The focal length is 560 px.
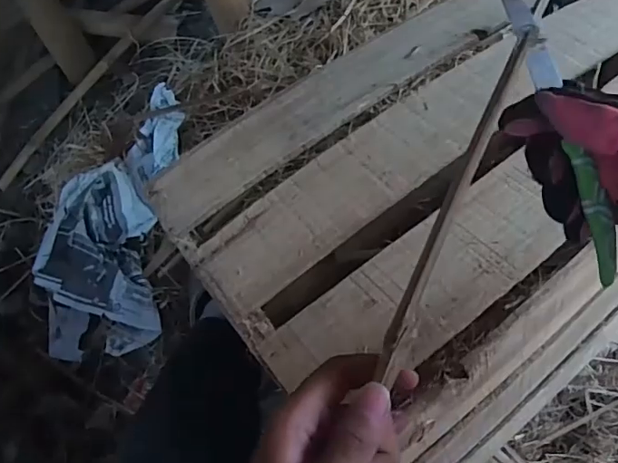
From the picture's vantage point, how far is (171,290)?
3.081ft

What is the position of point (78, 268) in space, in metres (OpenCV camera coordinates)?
(-0.396, 0.053, 0.891)

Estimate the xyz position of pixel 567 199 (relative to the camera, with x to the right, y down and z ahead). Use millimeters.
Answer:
(149, -21, 299)

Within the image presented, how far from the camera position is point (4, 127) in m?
1.268

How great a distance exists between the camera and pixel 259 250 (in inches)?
18.19

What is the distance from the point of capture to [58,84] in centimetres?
132.9

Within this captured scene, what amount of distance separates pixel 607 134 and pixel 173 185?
0.416 meters

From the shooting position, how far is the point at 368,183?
1.546 feet

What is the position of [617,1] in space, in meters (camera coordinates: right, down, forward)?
(0.345, -0.286, 0.546)

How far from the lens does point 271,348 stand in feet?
1.321

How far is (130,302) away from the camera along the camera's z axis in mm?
890

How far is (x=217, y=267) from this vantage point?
466 mm

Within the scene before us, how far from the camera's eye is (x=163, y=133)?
103.7 centimetres
